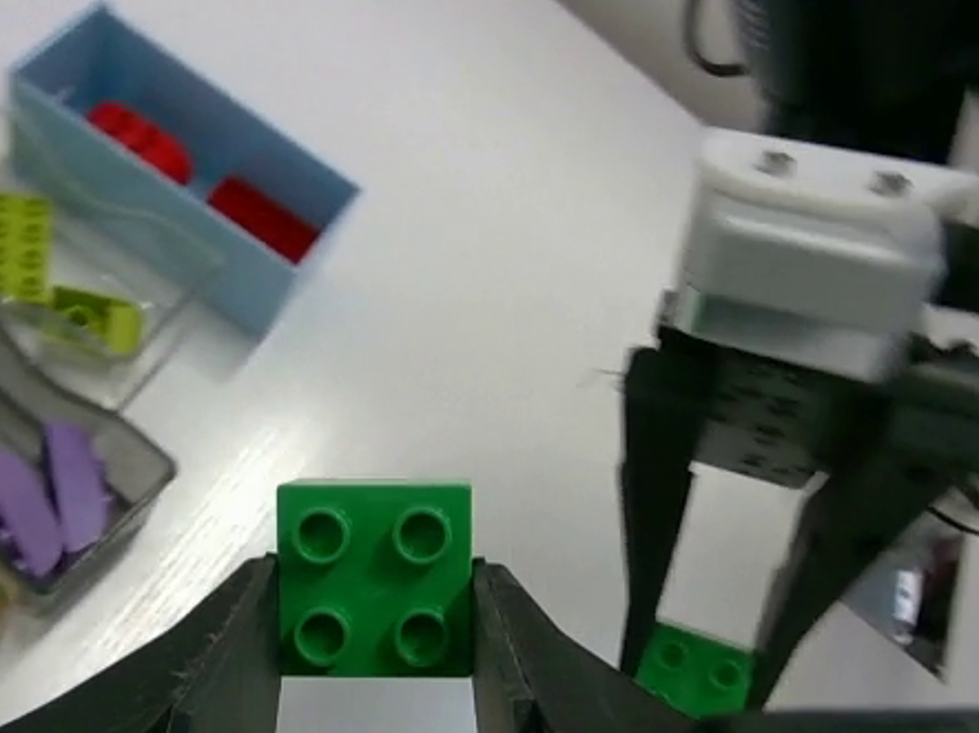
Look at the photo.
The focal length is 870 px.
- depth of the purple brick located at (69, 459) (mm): 392
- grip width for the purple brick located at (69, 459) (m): 0.024
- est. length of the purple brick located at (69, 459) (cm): 6.0
